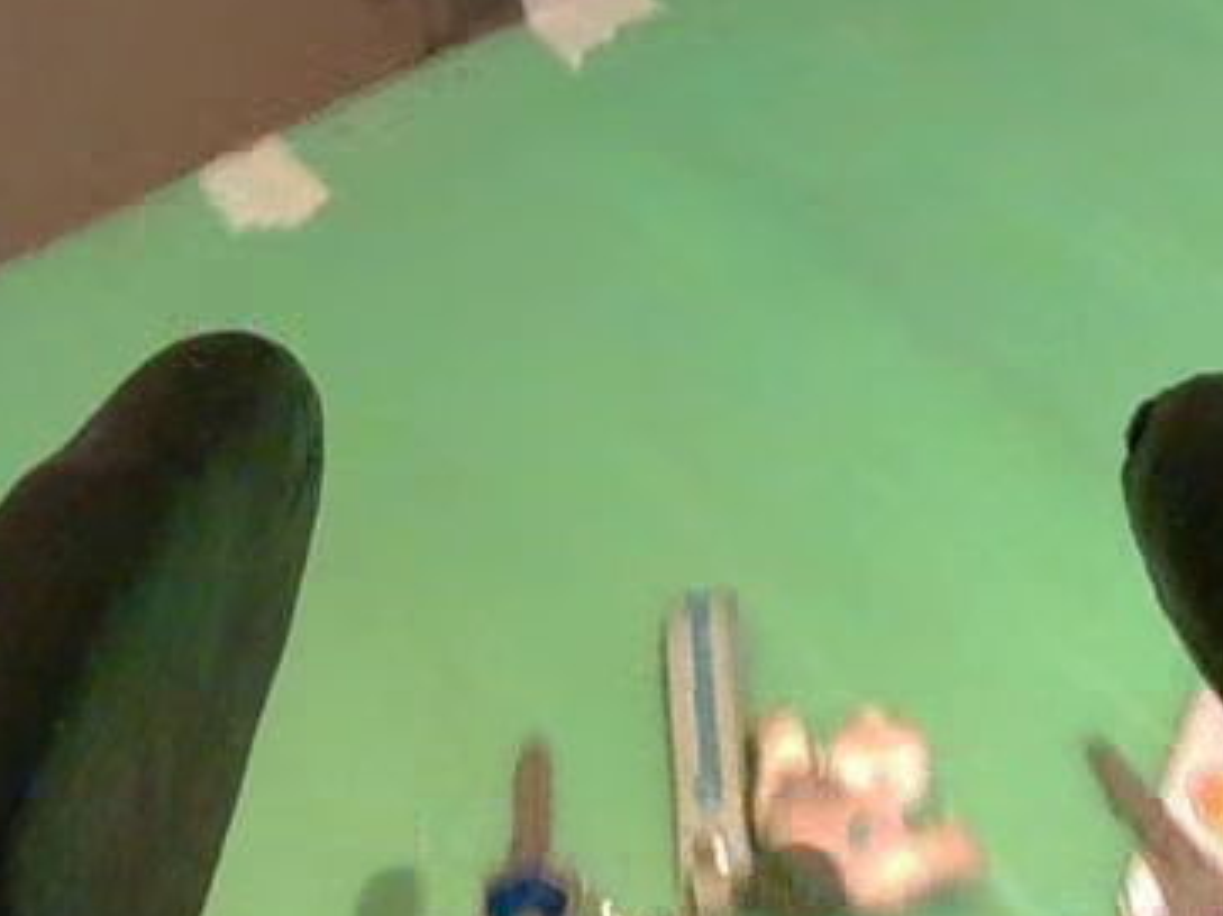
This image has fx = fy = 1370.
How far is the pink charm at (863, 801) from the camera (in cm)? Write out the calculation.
Real size ~ 3.4 cm
Edge pixels: (772, 847), (929, 769)
Size in the image = sqrt((929 - 772)**2 + (847 - 769)**2) = 175 px
Distance = focal length * real size / size in the image = 1370 * 3.4 / 175 = 26.6 cm
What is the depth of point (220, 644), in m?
0.08
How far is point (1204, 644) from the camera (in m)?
0.09
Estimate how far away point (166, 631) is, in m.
0.07
